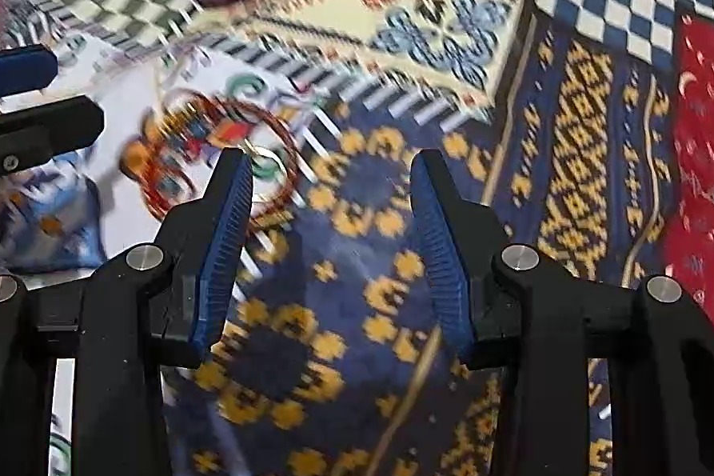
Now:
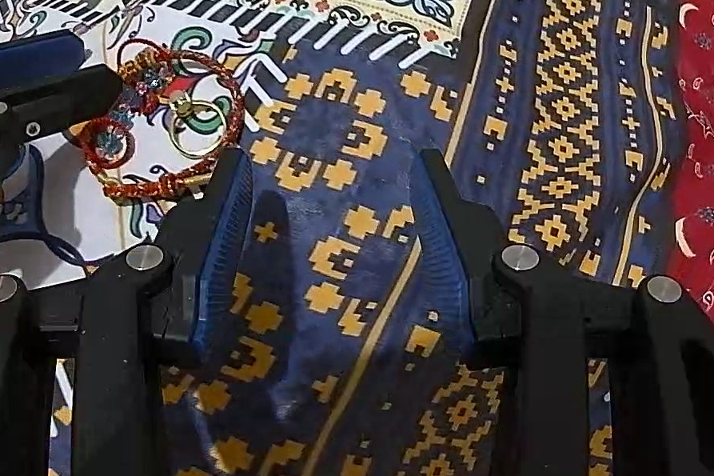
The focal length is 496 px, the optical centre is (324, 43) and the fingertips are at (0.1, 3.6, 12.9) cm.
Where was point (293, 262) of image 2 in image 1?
[350, 298]
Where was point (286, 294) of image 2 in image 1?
[346, 326]
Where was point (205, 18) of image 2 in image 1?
[261, 68]
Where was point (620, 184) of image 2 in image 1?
[622, 237]
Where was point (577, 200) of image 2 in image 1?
[587, 250]
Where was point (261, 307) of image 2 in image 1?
[325, 337]
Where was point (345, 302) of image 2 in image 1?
[398, 333]
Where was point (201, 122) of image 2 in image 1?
[260, 168]
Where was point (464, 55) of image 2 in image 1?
[497, 120]
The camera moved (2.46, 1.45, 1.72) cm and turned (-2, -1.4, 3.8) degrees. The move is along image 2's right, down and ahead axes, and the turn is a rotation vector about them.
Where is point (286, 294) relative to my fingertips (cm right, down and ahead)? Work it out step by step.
Same point in image 1: (346, 326)
Lens distortion: too large to triangulate
Estimated depth ≈ 11.3 cm
Right of the camera ≈ -1.0 cm
Down from the camera ≈ 6.3 cm
Offset = (right, down, depth) - fingertips = (-1.0, 6.3, 11.3) - (0.1, 3.6, 12.9) = (-1.1, 2.7, -1.6) cm
Is that point where the fingertips would close? no
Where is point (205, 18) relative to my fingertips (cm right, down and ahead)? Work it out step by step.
Same point in image 1: (261, 68)
Lens distortion: small
Corrected for the turn = (261, 68) rotated by (2, 1.4, -3.8) degrees = (275, 54)
Shift in x = 275 - 205 = 70 px
Pixels from centre = 275 - 324 = -49 px
Depth = (focal length · move right - pixels from centre · move ahead) / shift = (496 · 2.46 - (-49) · 1.72) / 70 = (1220.16 - (-84.28)) / 70 = 1304.44 / 70 = 18.6 cm
Right of the camera = (x - centre x) · depth / focal length = (205 - 324) · 18.6 / 496 = -4.5 cm
Down from the camera = (y - centre y) · depth / focal length = (18 - 43) · 18.6 / 496 = -0.9 cm
Offset = (right, down, depth) - fingertips = (-4.5, -0.9, 18.6) - (0.1, 3.6, 12.9) = (-4.6, -4.5, 5.7) cm
Is that point where the fingertips would close? no
